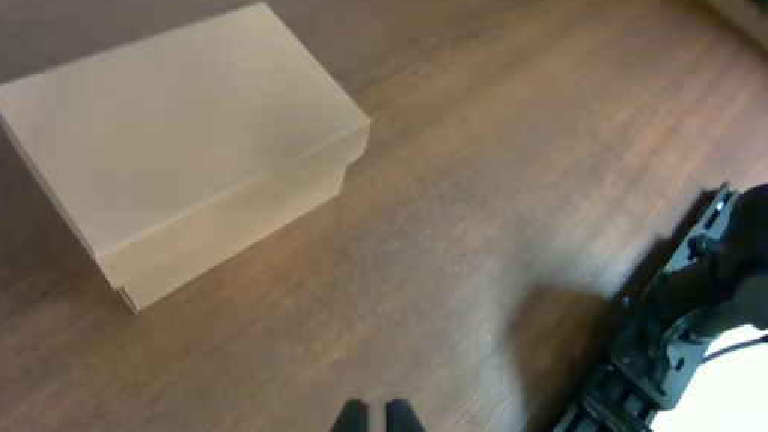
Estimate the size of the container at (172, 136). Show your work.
Actual size ≈ 19.6 cm
Edges: (55, 204), (311, 55)
Apparent size = sqrt((311 - 55)^2 + (204 - 55)^2) = 296 px
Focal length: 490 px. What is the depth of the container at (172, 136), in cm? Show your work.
Distance = focal length * actual size / apparent size = 490 * 19.6 / 296 = 32.4 cm
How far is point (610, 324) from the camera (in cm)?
45.0
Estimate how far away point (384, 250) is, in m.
0.424
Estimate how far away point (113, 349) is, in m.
0.337
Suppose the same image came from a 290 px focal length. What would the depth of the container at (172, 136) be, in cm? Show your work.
Distance = focal length * actual size / apparent size = 290 * 19.6 / 296 = 19.2 cm
